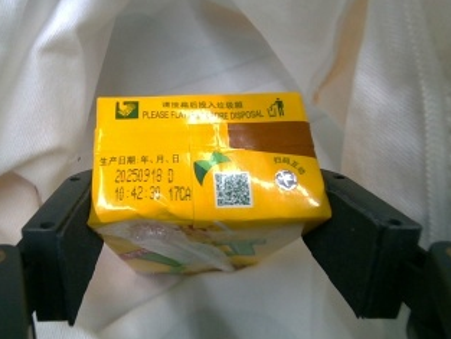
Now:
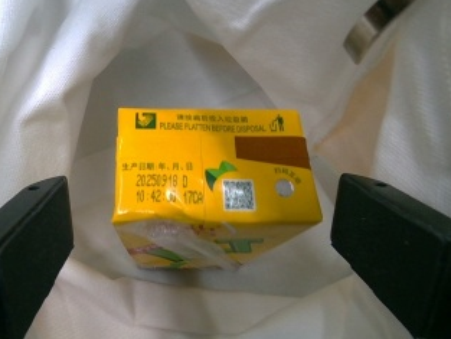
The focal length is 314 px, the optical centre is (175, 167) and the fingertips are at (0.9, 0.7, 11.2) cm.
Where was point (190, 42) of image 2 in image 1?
[201, 12]
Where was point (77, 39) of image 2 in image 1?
out of view
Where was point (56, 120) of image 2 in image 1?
[71, 55]
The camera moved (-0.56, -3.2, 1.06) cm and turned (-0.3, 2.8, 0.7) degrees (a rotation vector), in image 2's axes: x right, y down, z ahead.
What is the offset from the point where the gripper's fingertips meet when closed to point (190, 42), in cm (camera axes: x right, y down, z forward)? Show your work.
In image 1: (201, 12)
Lens distortion: small
With the camera's turn undone = (201, 12) rotated by (0.3, -2.8, -0.7) degrees = (184, 10)
Shift in y = 10 − 42 = -32 px
Pixels from centre = 10 − 167 = -157 px
Depth = (focal length × move down − pixels from centre × move ahead) / shift = (314 × (-3.2) − (-157) × 1.06) / (-32) = (-1004.8 − (-166.42)) / (-32) = -838.38 / (-32) = 26.2 cm
Right of the camera = (x − centre x) × depth / focal length = (190 − 175) × 26.2 / 314 = 1.3 cm
Down from the camera = (y − centre y) × depth / focal length = (42 − 167) × 26.2 / 314 = -10.4 cm
From the fingertips = (right, down, depth) − fingertips = (1.3, -10.4, 26.2) − (0.9, 0.7, 11.2) = (0.4, -11.1, 15.0) cm
Between the fingers? no
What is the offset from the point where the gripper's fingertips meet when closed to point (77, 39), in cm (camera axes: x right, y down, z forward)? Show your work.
In image 1: out of view, so can't triangulate
Depth ≈ 13.2 cm
Right of the camera = (x − centre x) × depth / focal length = (77 − 175) × 13.2 / 314 = -4.1 cm
Down from the camera = (y − centre y) × depth / focal length = (39 − 167) × 13.2 / 314 = -5.4 cm
From the fingertips = (right, down, depth) − fingertips = (-4.1, -5.4, 13.2) − (0.9, 0.7, 11.2) = (-5.0, -6.1, 2.0) cm
Between the fingers? no
